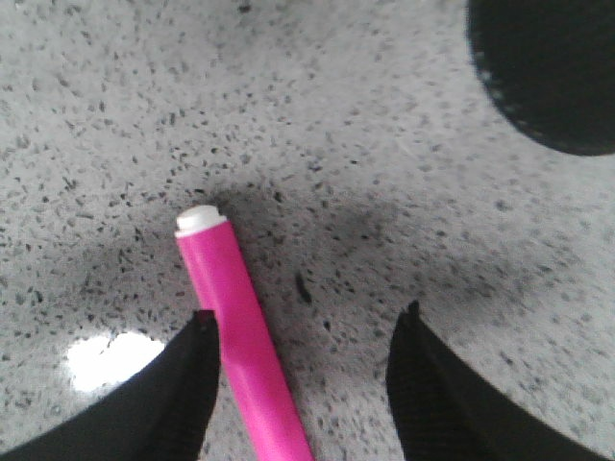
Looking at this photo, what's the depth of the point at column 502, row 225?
15.1 centimeters

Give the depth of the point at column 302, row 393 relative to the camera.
14.8 centimeters

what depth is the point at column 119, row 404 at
7.3 centimeters

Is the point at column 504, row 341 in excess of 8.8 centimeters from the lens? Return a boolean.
true

